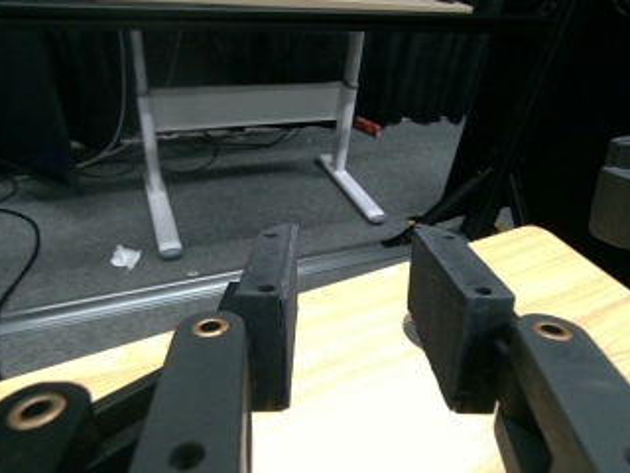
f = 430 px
Pixel (314,422) vs pixel (280,217), which is nearer the lens?
pixel (314,422)
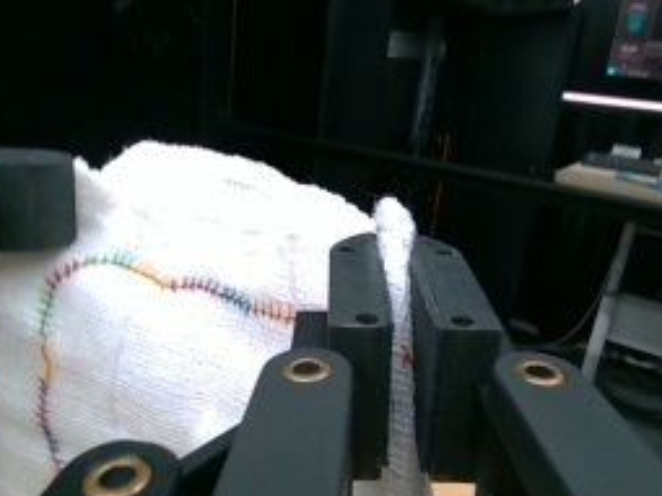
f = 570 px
Pixel (468,242) vs pixel (569,29), which is nearer the lens?
pixel (569,29)
